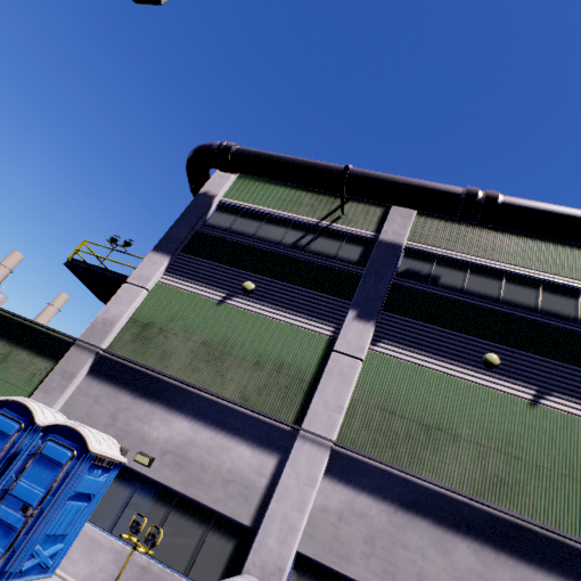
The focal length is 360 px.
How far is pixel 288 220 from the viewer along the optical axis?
14.9 m

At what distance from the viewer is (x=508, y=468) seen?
8649mm

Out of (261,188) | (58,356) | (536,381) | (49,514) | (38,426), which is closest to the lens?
(49,514)

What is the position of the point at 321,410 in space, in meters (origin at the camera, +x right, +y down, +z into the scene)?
(0.88, 3.32, 9.95)

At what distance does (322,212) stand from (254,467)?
9652 mm

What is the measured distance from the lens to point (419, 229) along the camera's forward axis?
1357 cm

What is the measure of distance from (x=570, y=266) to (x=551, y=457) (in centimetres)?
660

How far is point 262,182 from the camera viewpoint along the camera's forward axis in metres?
16.3

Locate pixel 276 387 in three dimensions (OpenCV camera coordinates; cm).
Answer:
(-40, 288, 1073)

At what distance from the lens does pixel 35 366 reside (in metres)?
12.3

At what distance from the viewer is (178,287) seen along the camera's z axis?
13438 mm

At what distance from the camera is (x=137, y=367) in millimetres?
11768

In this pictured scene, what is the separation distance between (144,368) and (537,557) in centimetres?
1140

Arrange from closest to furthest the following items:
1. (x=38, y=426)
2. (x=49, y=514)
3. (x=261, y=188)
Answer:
(x=49, y=514) < (x=38, y=426) < (x=261, y=188)

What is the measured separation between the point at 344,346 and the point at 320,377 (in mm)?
1205

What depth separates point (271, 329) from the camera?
39.1 ft

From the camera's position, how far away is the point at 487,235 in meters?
13.0

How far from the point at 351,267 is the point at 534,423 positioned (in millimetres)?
7201

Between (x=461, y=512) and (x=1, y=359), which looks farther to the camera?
(x=1, y=359)

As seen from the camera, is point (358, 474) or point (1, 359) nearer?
point (358, 474)

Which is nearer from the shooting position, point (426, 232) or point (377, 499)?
point (377, 499)

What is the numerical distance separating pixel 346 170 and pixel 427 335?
21.5 feet

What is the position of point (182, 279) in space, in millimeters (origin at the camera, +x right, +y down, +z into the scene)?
(-3891, -391, 13629)
